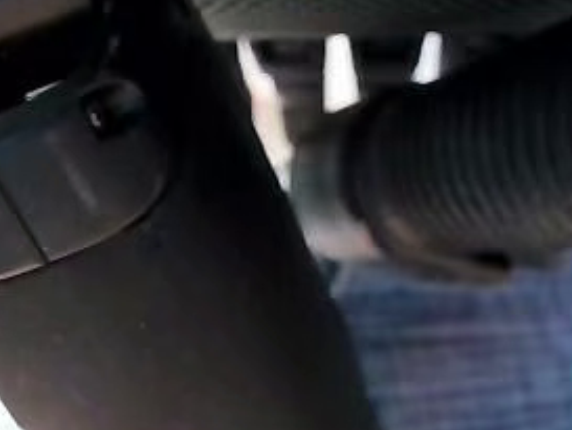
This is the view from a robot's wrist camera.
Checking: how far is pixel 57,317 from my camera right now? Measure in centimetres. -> Around 6.4cm.
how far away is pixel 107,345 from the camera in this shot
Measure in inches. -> It's roughly 2.6in from the lens.
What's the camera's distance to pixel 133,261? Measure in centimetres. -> Roughly 6.2cm.
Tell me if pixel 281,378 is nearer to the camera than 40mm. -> No
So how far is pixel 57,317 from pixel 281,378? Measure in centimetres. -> I'd say 2.4cm.
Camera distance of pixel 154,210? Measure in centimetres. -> Somewhere near 6.1cm.
